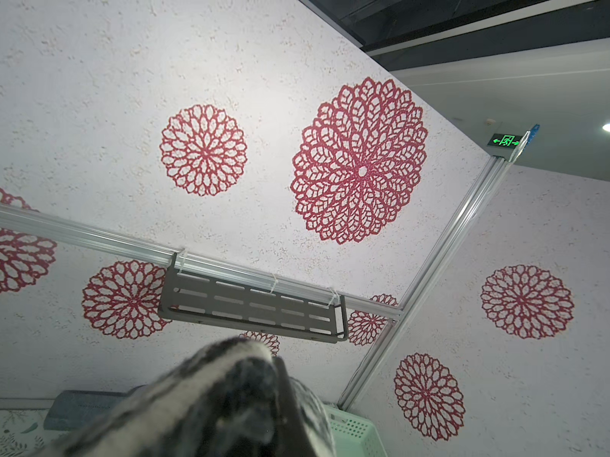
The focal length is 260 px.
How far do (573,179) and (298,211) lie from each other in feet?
2.381

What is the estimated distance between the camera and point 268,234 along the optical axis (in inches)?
24.38

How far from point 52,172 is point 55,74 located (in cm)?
15.1

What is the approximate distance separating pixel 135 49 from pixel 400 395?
1108 mm

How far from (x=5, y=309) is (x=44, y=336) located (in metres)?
0.090

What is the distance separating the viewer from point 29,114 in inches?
13.90

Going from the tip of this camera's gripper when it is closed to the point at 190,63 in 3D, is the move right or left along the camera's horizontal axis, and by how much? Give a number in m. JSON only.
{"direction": "left", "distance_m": 0.189}

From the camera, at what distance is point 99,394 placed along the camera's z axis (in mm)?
567

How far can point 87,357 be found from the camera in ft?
1.762

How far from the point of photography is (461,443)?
75.9 cm

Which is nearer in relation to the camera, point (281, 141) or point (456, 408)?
point (281, 141)

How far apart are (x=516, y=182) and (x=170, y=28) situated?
0.970 meters

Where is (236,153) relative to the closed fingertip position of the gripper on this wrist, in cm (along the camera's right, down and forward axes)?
(-13.1, -19.6, 42.1)

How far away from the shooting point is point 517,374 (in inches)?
28.63

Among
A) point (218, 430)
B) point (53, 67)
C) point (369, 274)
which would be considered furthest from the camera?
point (369, 274)

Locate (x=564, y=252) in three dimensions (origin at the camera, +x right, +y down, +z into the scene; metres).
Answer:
(0.639, 0.056, 0.738)

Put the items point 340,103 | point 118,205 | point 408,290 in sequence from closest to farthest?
1. point 118,205
2. point 340,103
3. point 408,290

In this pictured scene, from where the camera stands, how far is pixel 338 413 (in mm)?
831

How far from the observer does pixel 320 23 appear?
0.491 m

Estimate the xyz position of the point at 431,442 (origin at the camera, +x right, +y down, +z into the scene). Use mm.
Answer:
(359, 580, 803)

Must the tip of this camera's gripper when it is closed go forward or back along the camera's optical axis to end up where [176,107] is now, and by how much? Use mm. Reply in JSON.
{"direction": "forward", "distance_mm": 344}

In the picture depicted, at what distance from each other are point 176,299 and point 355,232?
47.9 centimetres

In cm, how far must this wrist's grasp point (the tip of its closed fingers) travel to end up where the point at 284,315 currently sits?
58.2

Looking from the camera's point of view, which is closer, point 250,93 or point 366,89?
point 250,93

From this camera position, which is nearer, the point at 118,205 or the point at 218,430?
the point at 218,430

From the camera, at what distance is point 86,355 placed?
535 millimetres

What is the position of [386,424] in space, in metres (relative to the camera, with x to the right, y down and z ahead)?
(0.263, 0.612, 0.904)
